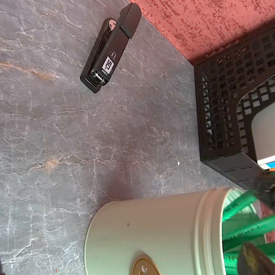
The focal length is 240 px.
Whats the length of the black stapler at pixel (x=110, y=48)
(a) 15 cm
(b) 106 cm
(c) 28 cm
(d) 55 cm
a
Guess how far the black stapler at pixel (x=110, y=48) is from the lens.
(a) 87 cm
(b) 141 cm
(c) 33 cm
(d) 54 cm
c
